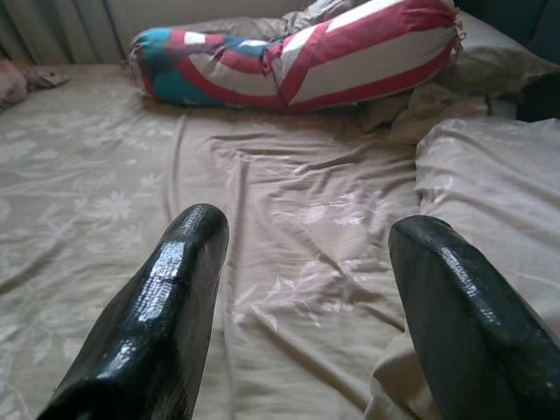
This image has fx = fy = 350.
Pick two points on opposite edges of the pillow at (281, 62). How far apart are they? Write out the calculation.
Physical size ≈ 83.9 cm
Edge pixels: (140, 81), (456, 40)
Apparent size = √((456 - 140)² + (81 - 40)²) = 319 px
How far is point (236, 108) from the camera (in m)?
1.005
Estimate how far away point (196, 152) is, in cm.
83.1
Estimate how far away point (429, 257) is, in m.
0.079
